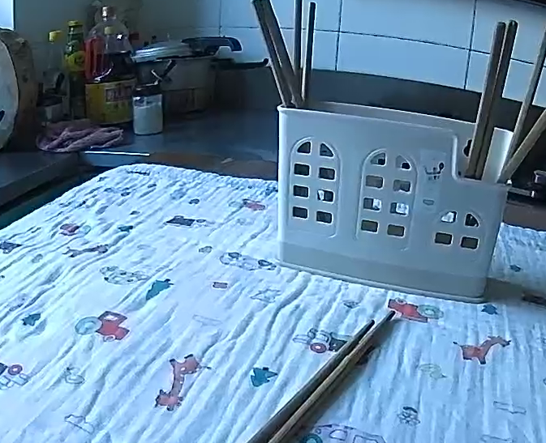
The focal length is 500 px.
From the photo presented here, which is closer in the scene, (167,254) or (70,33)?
(167,254)

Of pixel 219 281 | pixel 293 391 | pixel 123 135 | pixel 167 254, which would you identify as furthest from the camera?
pixel 123 135

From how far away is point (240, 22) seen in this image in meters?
1.310

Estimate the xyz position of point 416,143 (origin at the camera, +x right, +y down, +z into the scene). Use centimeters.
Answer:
(10.8, -6.3, 37.4)

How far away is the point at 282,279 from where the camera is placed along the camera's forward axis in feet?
1.429

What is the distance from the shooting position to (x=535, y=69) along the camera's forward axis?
0.361m

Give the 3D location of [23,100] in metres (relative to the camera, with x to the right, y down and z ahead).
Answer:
(-0.506, -0.272, 0.920)

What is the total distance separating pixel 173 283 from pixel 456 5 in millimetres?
1064

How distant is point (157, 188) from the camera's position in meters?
0.671

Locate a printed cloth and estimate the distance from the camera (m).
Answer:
(113, 403), 0.280 m

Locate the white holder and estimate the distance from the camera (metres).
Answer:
(381, 209), 0.403 metres

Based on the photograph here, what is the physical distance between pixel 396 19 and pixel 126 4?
2.460 feet

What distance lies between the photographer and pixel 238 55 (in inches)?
52.93

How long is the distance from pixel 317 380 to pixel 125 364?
0.424ft

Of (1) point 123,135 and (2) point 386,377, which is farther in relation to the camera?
(1) point 123,135

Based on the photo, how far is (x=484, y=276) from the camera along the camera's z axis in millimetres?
400

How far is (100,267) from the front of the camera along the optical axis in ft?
1.459

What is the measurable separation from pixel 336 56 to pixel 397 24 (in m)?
0.182

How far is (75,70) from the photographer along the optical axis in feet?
3.658
